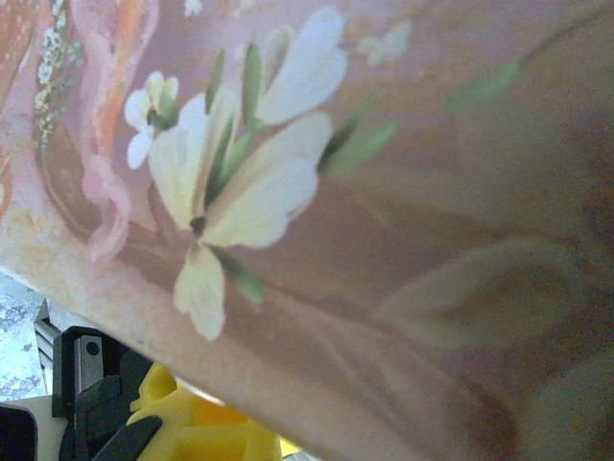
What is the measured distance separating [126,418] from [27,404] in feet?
0.128

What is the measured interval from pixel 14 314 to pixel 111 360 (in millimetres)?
491

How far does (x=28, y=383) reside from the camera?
555 mm

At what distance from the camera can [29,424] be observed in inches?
4.80

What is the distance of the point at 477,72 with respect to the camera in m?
0.058

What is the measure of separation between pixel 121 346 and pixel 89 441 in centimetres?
4.7

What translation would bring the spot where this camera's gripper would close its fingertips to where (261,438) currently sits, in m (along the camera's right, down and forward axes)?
(-0.008, -0.003, -0.034)

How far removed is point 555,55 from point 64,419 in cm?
18.3

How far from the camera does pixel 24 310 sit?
0.531 metres

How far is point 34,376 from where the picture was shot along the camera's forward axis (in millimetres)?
560

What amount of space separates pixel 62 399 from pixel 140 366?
1.48 inches

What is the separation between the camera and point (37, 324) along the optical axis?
21.39 inches

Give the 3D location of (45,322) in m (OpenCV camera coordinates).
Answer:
(-0.388, 0.135, 0.548)

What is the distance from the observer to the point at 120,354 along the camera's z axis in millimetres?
167

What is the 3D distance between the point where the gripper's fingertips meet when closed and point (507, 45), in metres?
0.079

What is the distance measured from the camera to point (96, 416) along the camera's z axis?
0.131 metres

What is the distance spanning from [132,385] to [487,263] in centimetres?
12.8

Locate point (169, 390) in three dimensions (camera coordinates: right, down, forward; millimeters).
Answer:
(-49, 56, 132)

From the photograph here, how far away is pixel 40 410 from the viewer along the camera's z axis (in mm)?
136

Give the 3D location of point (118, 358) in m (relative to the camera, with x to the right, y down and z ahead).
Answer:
(-0.085, 0.057, 0.166)
